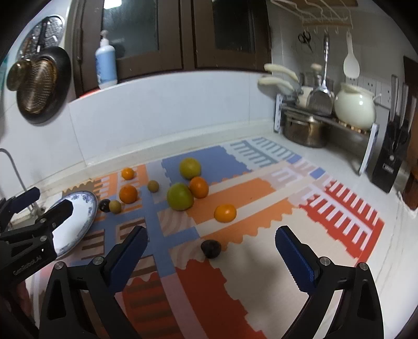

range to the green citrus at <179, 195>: 26.3 cm
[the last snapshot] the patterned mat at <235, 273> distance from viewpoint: 18.1 cm
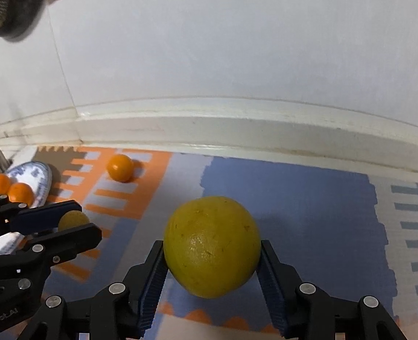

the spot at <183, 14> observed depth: 20.0 cm
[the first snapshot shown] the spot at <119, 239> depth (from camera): 22.8 cm
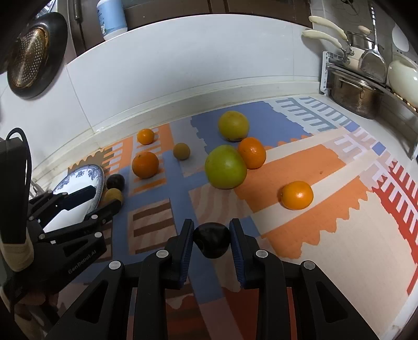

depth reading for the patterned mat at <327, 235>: 12.7 cm
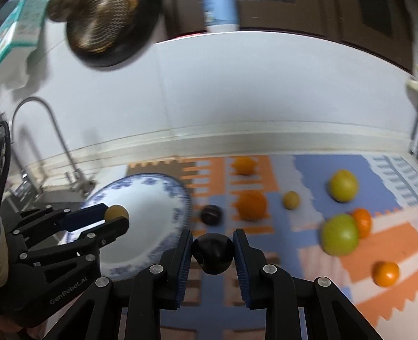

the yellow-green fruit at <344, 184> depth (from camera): 20.8 cm
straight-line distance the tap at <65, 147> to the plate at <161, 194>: 24.6 cm
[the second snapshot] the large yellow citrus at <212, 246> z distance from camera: 8.4 cm
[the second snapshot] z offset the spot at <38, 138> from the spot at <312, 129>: 12.9 cm
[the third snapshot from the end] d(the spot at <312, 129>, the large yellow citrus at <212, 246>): 20.9 cm
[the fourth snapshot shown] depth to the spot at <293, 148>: 36.2 cm
